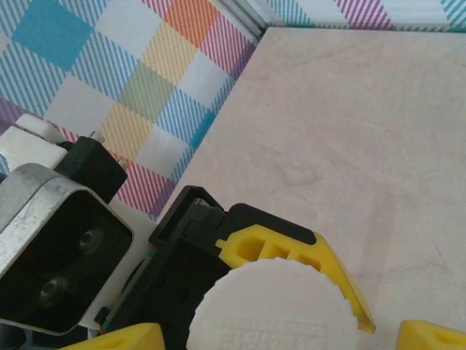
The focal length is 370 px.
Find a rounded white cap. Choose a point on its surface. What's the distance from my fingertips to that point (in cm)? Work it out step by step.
Where the fingertips would meet: pixel (278, 342), depth ≈ 9.3 cm
Rounded white cap: pixel (273, 344), depth ≈ 8.2 cm
Ahead = object depth - fingertip depth = 8.2 - 9.3 = -1.1 cm
Right of the fingertips ≈ -0.1 cm
Down from the fingertips ≈ -0.3 cm
Total distance = √(ahead² + right² + down²) = √((-1.1)² + (-0.1)² + (-0.3)²) = 1.1 cm
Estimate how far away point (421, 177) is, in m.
0.418
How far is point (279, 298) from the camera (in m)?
0.087
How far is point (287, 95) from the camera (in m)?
0.625
